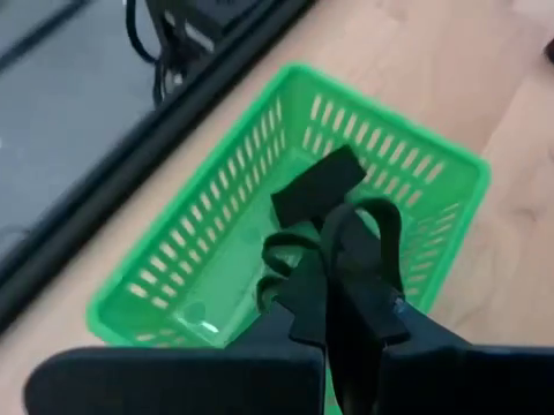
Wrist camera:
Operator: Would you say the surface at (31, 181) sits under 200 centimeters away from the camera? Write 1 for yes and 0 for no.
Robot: 1
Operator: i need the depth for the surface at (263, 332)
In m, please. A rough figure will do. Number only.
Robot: 0.06
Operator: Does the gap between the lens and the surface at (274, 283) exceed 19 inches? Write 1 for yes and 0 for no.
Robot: 0
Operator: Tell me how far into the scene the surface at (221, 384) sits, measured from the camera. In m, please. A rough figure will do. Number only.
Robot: 0.04
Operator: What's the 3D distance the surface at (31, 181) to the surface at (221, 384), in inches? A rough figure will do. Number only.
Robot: 52
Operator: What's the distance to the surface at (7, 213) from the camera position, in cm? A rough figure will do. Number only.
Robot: 109
